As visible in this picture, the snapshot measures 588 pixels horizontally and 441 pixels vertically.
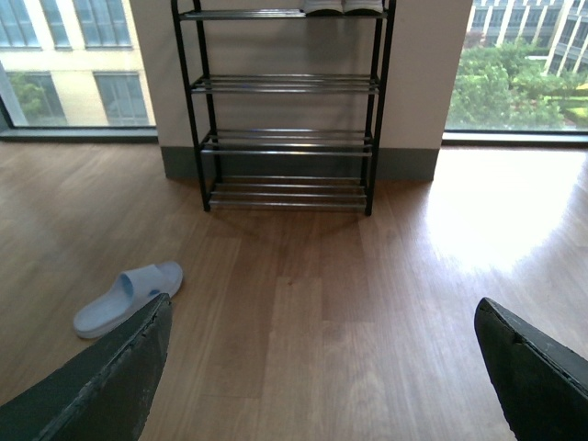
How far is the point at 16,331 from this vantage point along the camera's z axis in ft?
2.384

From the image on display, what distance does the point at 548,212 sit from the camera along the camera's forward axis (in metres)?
1.133

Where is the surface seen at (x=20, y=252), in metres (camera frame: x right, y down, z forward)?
(-0.717, 0.072, 0.950)

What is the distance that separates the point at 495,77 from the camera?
1.473m

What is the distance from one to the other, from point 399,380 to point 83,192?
1.150 metres

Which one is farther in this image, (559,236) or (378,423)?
(559,236)

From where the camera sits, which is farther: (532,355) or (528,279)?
(528,279)

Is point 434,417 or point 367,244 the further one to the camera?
point 367,244

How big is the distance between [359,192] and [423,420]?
2.617 feet

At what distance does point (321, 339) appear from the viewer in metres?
0.717

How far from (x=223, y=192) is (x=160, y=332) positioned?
117.6 cm

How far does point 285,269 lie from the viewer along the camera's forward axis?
0.895 m

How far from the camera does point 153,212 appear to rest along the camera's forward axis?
3.694 ft

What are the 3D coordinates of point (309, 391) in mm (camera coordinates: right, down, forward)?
(26, 286, 625)

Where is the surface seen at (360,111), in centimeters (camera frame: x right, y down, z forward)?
(21.9, -37.4, 120.6)

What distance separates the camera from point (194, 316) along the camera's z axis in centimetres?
76.6

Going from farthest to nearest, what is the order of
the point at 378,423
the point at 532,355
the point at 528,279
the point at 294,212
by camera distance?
the point at 294,212
the point at 528,279
the point at 378,423
the point at 532,355

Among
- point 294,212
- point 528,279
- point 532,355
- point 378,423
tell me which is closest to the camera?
point 532,355

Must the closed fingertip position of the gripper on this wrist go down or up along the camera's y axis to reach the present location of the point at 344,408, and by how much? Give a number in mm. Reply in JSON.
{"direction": "down", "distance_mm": 280}

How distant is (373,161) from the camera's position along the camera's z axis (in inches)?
42.34

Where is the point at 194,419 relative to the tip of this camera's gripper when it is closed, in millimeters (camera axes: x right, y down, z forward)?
(-168, 289, 481)

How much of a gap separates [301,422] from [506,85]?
60.30 inches

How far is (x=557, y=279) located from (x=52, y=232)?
1.327 m

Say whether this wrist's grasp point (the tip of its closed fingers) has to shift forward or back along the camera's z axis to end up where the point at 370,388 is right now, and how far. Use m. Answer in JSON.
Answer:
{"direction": "forward", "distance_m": 0.531}

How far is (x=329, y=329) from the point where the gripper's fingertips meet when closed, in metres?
0.669

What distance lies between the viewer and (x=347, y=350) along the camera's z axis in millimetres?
697
